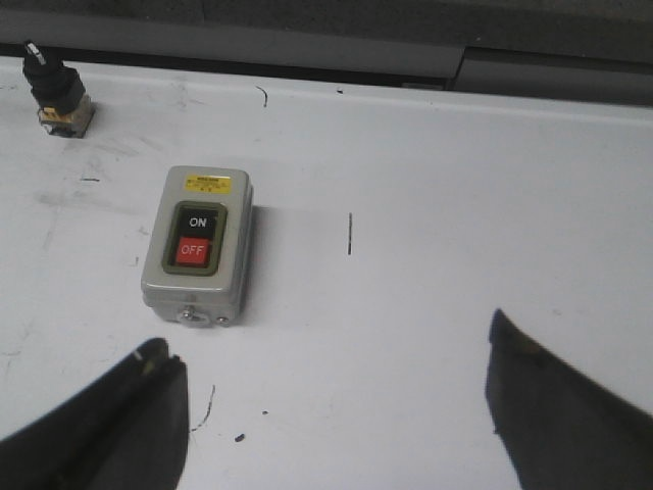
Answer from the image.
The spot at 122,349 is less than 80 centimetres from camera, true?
Yes.
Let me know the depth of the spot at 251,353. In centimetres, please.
33 centimetres.
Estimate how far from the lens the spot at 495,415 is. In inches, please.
4 inches.
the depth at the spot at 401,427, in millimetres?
314 millimetres.
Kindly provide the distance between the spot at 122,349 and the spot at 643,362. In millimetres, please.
349 millimetres.
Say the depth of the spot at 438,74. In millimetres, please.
474 millimetres.
